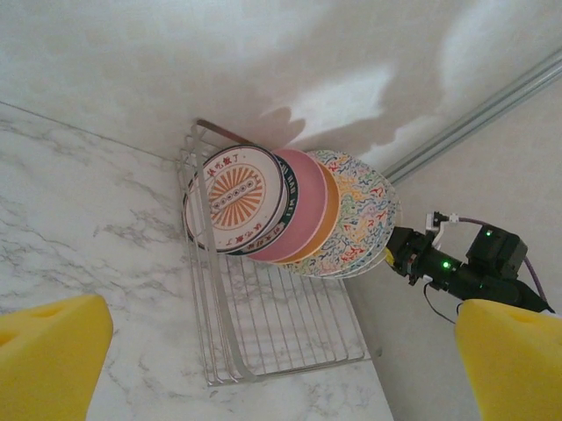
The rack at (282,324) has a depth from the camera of 60 cm.
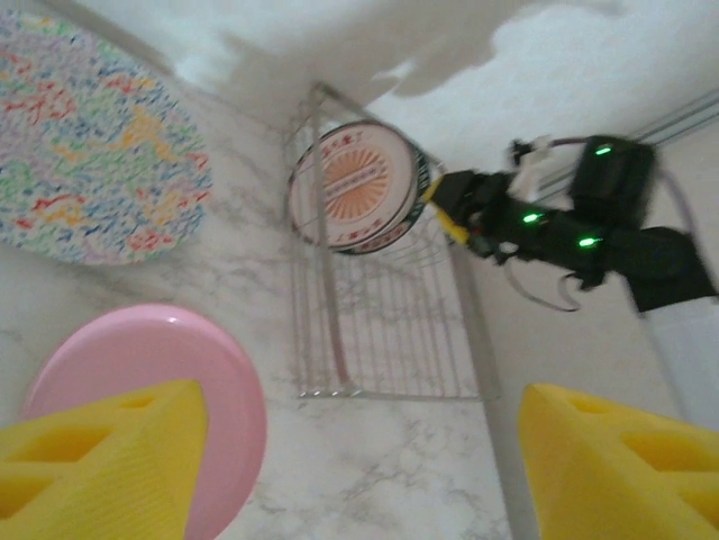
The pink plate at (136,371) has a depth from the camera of 36 cm.
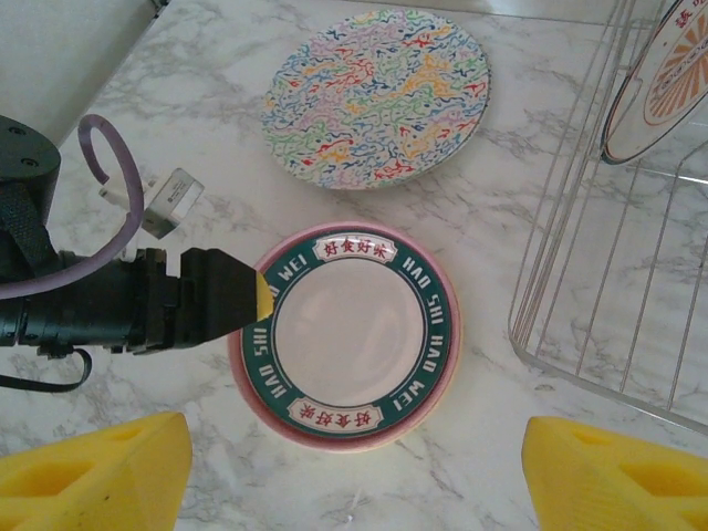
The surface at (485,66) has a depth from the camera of 45 cm.
